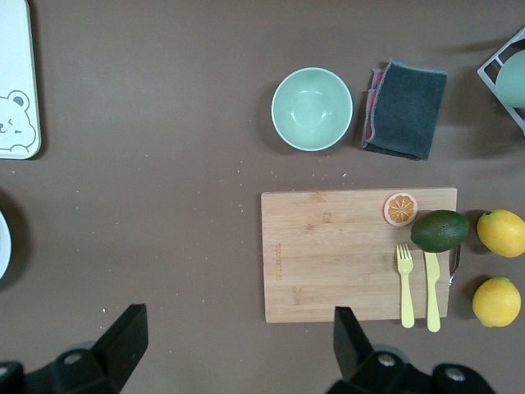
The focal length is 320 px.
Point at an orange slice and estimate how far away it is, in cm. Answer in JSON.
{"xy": [399, 208], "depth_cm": 52.7}
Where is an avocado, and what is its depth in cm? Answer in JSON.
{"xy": [440, 230], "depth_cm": 47.8}
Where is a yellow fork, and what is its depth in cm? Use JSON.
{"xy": [403, 284], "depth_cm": 55.1}
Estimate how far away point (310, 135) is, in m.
0.503
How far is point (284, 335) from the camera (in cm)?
59.2
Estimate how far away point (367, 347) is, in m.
0.115
